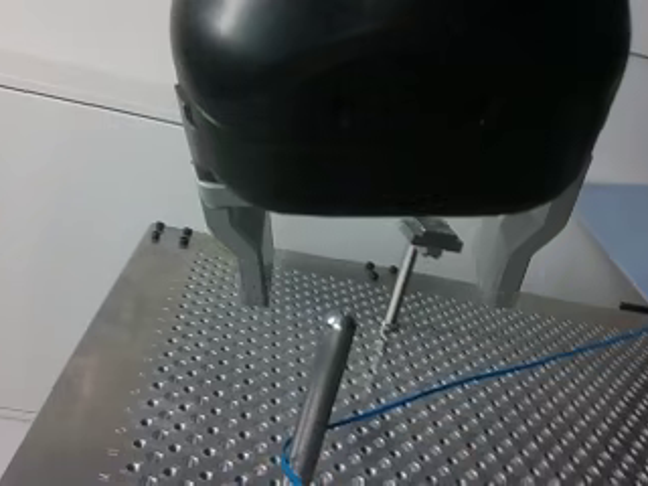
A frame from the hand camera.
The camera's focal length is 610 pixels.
**please estimate depth for the upright post @ x=322, y=395**
0.220 m

**Find the distance between the point at x=61, y=298 and the camera.**
1.194 m

**I'd like the distance from the camera to the point at x=29, y=464.**
0.325 m

**Can you tell if the point at x=106, y=73 is more than 1.5 m away from the camera? Return a boolean.**
false

**Quick one: depth of the point at x=497, y=422?**
0.467 m

